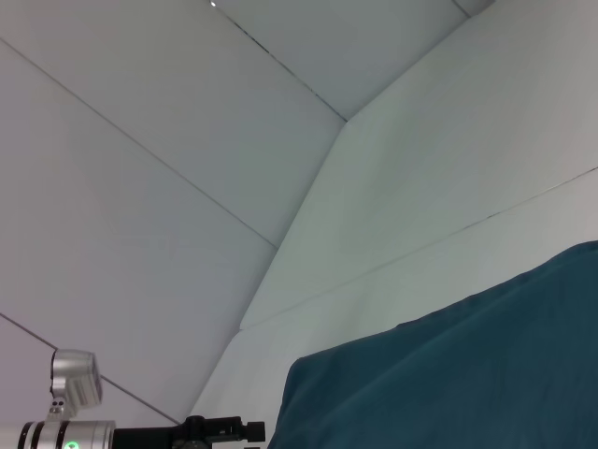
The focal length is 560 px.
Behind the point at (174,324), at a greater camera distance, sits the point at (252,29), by 0.202 m.
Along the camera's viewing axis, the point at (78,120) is 1.001 m out.
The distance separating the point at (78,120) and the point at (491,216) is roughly 0.750 m.
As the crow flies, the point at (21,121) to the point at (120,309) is 0.353 m.
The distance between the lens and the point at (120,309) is 0.960 m.
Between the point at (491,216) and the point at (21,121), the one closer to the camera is the point at (491,216).
